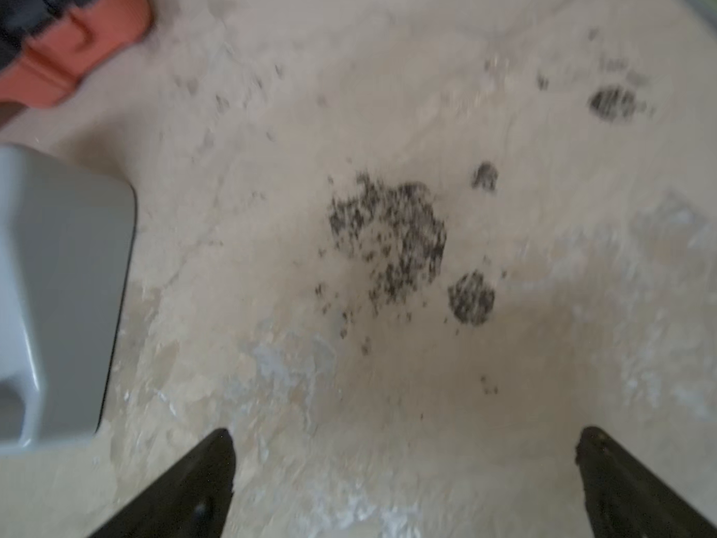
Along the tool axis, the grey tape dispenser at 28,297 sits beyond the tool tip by 5 cm.
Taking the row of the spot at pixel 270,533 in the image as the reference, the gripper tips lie above it.
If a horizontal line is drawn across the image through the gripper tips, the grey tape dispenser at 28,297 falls above it.
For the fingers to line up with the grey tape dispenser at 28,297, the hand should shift 15 cm to the left.
